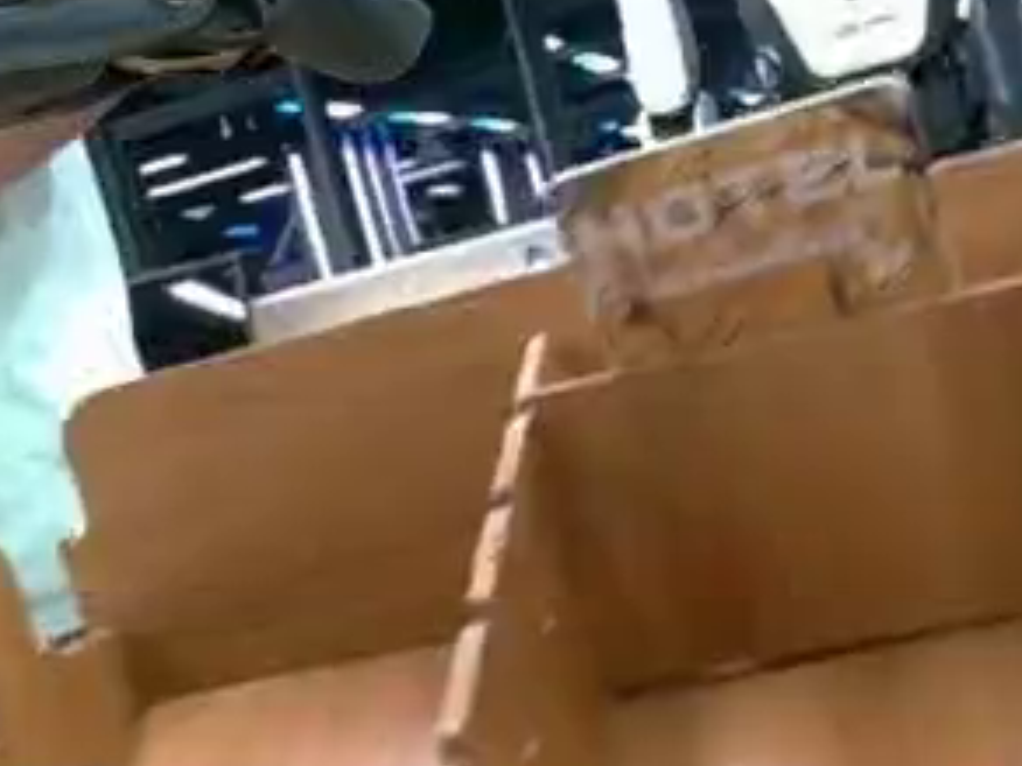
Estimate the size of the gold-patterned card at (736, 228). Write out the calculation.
Real span ≈ 5.1 cm
Edge pixels: (576, 269), (925, 181)
Span in the image = √((925 - 576)² + (269 - 181)²) = 360 px
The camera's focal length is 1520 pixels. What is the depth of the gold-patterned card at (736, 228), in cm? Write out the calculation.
Distance from the camera = focal length · real span / span in the image = 1520 · 5.1 / 360 = 21.5 cm
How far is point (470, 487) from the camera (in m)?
0.267
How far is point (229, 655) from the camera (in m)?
0.282
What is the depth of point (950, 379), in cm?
22.1
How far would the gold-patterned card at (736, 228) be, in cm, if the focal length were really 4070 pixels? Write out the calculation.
Distance from the camera = focal length · real span / span in the image = 4070 · 5.1 / 360 = 57.7 cm
